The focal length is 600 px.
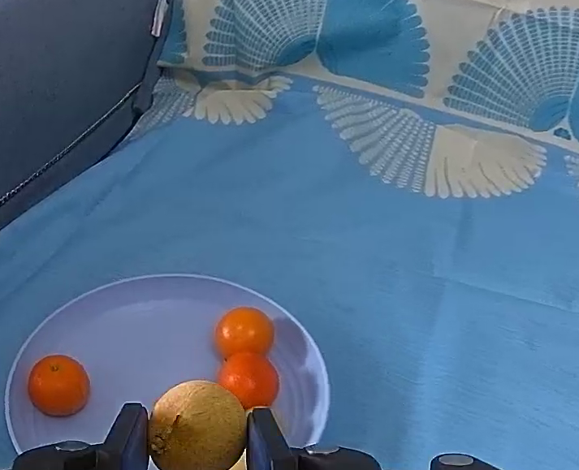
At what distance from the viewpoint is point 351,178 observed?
567 millimetres

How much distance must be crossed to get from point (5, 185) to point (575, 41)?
1.941 ft

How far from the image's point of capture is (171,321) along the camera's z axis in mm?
407

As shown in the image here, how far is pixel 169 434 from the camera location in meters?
0.123

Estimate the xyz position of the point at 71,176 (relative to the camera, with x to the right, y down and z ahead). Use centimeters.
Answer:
(-20.9, -5.9, 56.4)

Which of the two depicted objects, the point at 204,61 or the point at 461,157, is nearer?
the point at 461,157

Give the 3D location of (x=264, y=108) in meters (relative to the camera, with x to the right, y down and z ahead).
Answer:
(-0.025, -0.137, 0.649)

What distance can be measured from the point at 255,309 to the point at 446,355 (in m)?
0.139

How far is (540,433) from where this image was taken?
1.174ft

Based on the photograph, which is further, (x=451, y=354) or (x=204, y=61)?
(x=204, y=61)

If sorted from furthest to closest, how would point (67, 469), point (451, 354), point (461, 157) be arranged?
1. point (461, 157)
2. point (451, 354)
3. point (67, 469)

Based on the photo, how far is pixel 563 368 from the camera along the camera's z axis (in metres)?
0.402

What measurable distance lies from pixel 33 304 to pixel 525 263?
400mm

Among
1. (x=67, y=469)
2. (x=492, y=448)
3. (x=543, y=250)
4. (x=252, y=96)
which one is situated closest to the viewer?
(x=67, y=469)

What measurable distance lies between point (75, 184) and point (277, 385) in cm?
28.1

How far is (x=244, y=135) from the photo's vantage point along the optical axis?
612 mm

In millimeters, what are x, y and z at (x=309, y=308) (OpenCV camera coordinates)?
(15, 53, 441)

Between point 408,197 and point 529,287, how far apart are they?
0.143m

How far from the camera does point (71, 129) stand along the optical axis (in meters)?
0.555

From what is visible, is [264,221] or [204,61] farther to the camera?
[204,61]

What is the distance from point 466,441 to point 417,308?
0.120 meters

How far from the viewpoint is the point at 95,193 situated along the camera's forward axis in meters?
0.525

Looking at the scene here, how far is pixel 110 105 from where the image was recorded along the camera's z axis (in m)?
0.615
